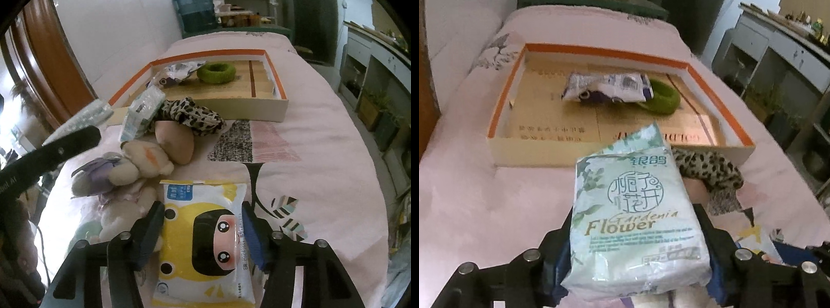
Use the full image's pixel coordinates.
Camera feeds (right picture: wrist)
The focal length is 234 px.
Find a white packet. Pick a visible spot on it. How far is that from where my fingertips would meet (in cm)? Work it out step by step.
Where the fingertips would meet: pixel (638, 209), depth ≈ 13.1 cm
White packet: pixel (607, 87), depth ≈ 26.5 cm
Forward = object depth - fingertip depth = 26.5 - 13.1 = 13.4 cm
Right of the fingertips ≈ -3.6 cm
Down from the fingertips ≈ -10.7 cm
Distance = √(forward² + right² + down²) = √(13.4² + (-3.6)² + (-10.7)²) = 17.5 cm
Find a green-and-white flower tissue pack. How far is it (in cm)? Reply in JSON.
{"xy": [634, 184], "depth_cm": 10.6}
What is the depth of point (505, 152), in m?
0.181
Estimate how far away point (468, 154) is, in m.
0.187
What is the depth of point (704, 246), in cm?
8.1
